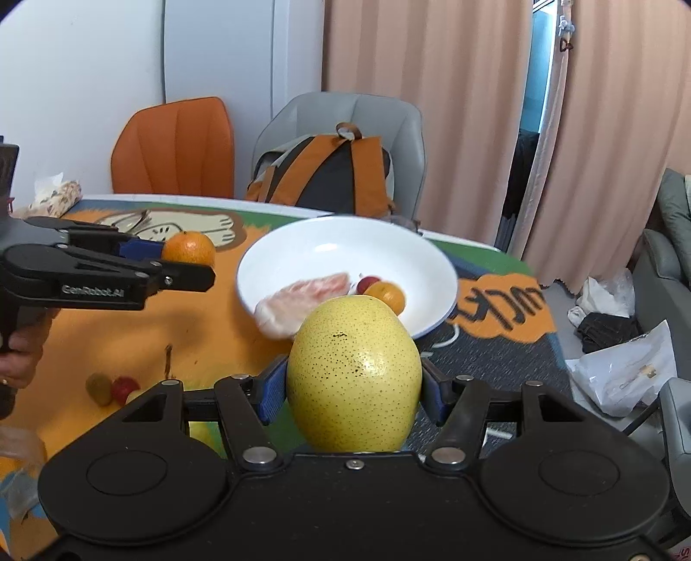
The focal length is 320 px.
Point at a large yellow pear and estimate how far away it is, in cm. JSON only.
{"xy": [353, 382], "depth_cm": 10.2}
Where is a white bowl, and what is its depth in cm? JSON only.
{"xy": [313, 248], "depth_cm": 35.7}
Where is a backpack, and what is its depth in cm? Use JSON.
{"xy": [339, 174], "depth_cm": 68.8}
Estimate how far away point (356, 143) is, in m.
0.705
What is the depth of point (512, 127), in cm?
116.6
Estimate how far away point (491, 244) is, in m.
1.554
